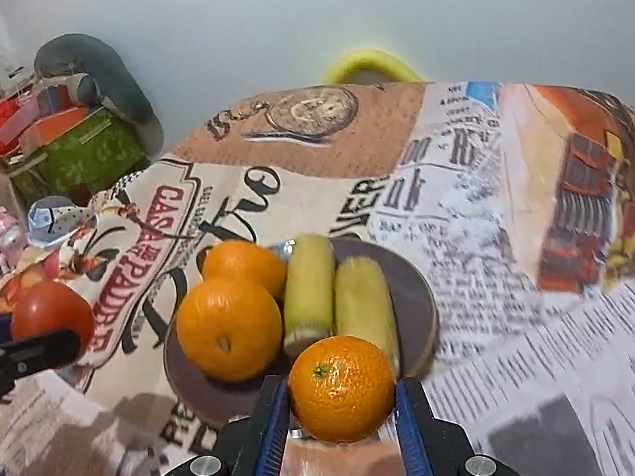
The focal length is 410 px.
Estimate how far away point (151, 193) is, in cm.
46.6
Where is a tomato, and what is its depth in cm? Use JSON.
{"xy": [44, 308], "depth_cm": 17.0}
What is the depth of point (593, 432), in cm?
18.9
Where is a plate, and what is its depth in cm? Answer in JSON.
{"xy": [216, 403], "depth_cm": 24.1}
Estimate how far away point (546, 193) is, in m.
0.334
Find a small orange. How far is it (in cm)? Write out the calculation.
Location: (340, 382)
Edges: (341, 336), (341, 442)
Span in the image = 442 − 336 = 106 px
Physical span ≈ 3.2 cm
Distance = focal length × physical span ÷ span in the image = 410 × 3.2 ÷ 106 = 12.4 cm
